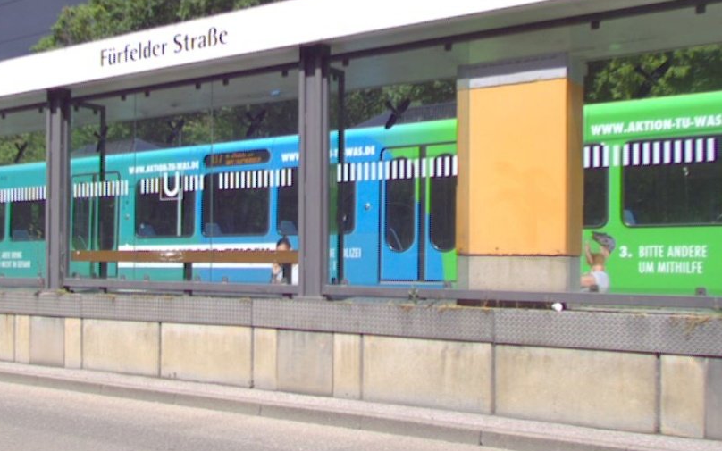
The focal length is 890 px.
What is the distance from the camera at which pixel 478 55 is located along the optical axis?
890cm

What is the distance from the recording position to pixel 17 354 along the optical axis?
10.1 meters

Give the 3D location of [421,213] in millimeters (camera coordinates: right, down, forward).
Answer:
(863, -168, 13750)

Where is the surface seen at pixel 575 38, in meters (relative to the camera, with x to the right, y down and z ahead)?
(1.87, -1.62, 8.40)

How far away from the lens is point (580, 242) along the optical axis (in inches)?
288

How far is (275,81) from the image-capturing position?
9.94 meters

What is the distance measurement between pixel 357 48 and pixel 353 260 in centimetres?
613

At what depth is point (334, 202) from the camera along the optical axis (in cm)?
818

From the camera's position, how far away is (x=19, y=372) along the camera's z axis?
9.32 m

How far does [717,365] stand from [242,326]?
403cm

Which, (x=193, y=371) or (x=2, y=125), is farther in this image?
(x=2, y=125)

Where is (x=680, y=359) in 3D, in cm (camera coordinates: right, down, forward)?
(217, 91, 659)

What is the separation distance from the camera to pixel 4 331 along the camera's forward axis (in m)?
10.2

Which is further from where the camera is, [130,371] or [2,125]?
[2,125]

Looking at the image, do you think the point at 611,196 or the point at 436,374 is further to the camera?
the point at 436,374

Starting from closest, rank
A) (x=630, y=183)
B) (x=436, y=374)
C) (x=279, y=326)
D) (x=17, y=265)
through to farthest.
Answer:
1. (x=630, y=183)
2. (x=436, y=374)
3. (x=279, y=326)
4. (x=17, y=265)

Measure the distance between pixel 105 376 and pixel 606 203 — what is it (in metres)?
5.25

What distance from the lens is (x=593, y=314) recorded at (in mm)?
6873

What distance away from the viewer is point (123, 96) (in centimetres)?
956

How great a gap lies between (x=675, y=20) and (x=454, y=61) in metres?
2.15

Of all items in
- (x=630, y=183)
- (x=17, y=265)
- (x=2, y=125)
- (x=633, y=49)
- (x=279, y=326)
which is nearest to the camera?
(x=630, y=183)

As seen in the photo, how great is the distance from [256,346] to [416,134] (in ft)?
20.5

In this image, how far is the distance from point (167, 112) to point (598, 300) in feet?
22.2
